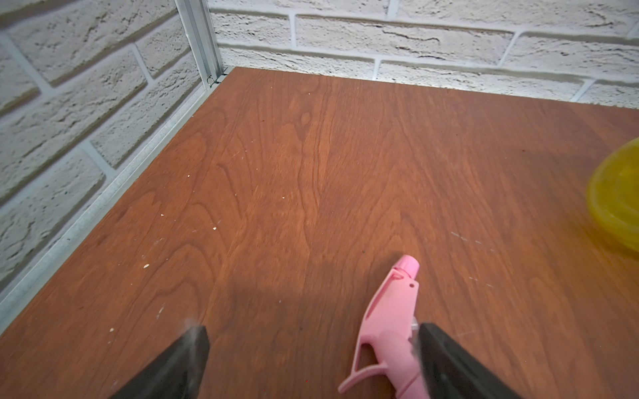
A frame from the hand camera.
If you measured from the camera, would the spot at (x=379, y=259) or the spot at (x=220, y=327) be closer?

spot at (x=220, y=327)

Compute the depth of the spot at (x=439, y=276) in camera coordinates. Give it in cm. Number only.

17.2

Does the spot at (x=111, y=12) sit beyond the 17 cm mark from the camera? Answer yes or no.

yes

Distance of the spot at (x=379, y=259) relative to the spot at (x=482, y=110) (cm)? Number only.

27.7

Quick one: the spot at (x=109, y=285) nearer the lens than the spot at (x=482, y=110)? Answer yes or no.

yes

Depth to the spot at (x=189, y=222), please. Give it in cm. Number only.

20.0

